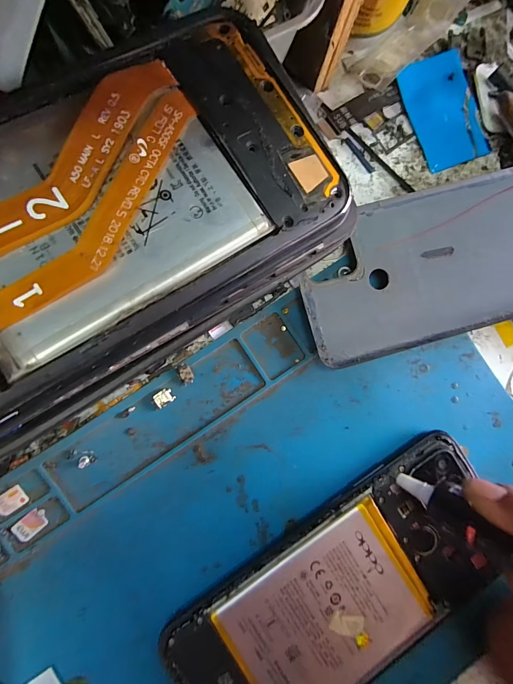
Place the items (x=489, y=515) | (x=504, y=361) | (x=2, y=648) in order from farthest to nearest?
(x=504, y=361) → (x=2, y=648) → (x=489, y=515)

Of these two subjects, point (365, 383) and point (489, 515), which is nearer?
point (489, 515)

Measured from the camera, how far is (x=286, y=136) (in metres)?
0.091

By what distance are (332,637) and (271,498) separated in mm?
63

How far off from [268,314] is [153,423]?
74 millimetres

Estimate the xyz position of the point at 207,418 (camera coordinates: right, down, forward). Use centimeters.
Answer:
(-2.3, 3.6, 14.3)

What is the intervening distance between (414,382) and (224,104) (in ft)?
0.471

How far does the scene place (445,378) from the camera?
0.158 meters

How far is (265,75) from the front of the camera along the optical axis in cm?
9.3

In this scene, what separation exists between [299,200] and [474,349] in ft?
0.436

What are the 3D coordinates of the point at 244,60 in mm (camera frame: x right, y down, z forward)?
(-4, -85, 92)

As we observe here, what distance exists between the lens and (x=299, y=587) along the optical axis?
0.135 meters

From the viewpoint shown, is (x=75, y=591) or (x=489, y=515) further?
(x=75, y=591)

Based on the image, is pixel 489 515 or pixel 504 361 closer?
pixel 489 515

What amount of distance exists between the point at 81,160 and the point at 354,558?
7.15 inches

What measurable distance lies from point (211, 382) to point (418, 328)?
10.4 centimetres

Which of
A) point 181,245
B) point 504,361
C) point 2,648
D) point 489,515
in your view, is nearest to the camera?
point 181,245

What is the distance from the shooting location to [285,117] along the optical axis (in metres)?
0.092

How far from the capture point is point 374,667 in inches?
5.31

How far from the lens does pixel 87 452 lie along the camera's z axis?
135 millimetres

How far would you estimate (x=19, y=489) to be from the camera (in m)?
0.132

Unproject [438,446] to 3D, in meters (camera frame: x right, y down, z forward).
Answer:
(0.087, 0.050, 0.146)

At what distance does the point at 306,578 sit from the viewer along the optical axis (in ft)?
0.444
